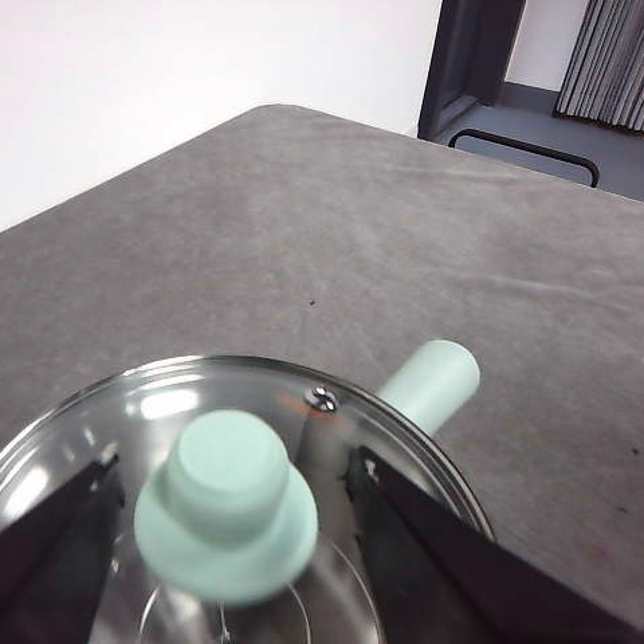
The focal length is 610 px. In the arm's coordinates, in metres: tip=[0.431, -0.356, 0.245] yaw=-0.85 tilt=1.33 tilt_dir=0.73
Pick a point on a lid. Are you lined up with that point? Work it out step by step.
Lid: at (224, 503)
Where the gripper would land, going straight down: (248, 600)
Gap right in the picture ≈ -0.005 m
Gap up in the picture ≈ 0.012 m
Picture right, in the arm's axes = (cos(yaw), sin(yaw)) = (cos(-0.85), sin(-0.85)) = (0.660, -0.751)
Picture up, in the arm's axes = (-sin(yaw), cos(yaw)) = (0.751, 0.660)
Move = gap right * picture right + gap up * picture up = -0.005 * (0.660, -0.751) + 0.012 * (0.751, 0.660) = (0.006, 0.012) m
Goal = tip + move = (0.431, -0.356) + (0.006, 0.012) = (0.437, -0.344) m
Length of the move = sqrt(0.006^2 + 0.012^2) = 0.013 m
Lined up (within 0.02 m)? 0.013 < 0.02, so yes
